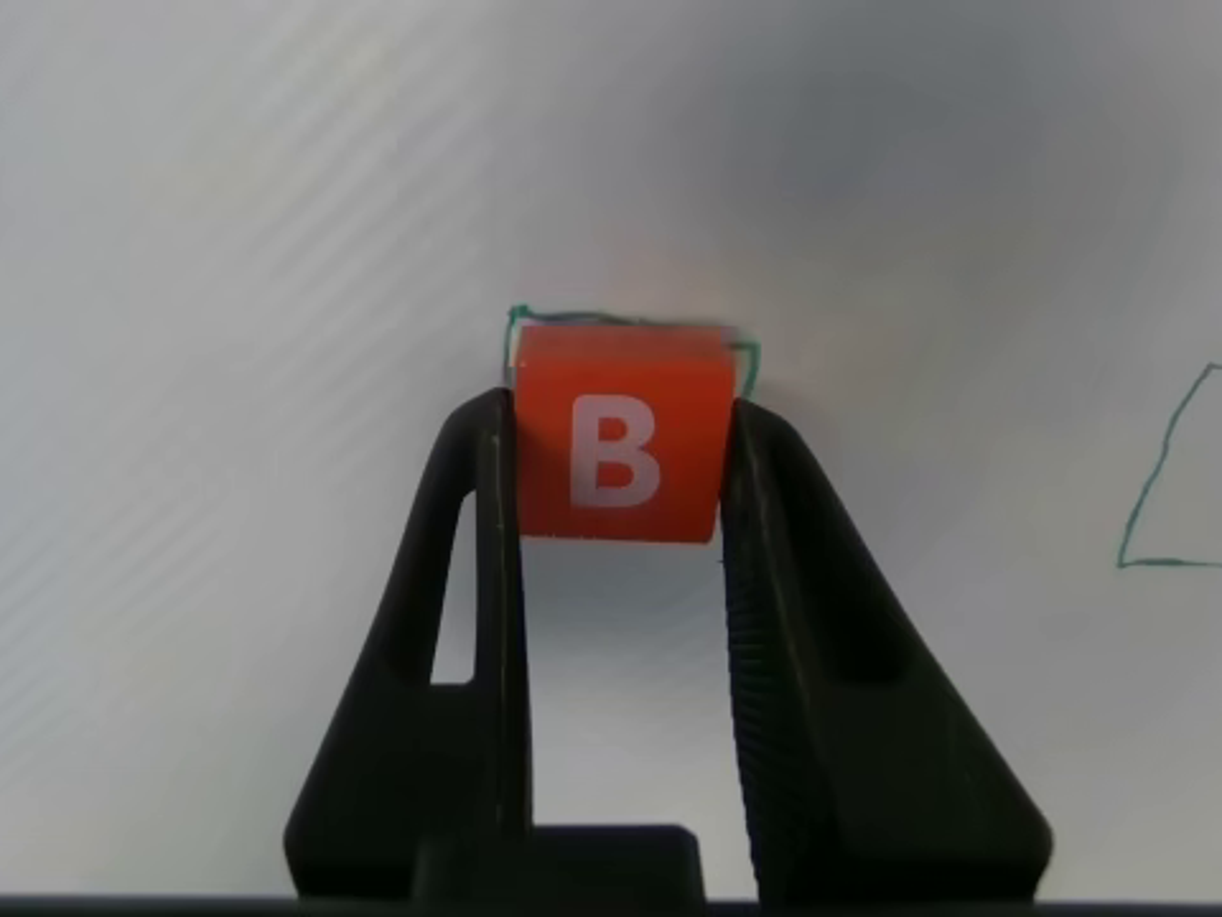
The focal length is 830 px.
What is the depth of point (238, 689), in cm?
17.4
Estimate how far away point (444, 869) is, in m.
0.061
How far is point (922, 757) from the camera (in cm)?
7.1
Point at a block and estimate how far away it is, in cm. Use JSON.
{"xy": [622, 390], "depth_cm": 11.3}
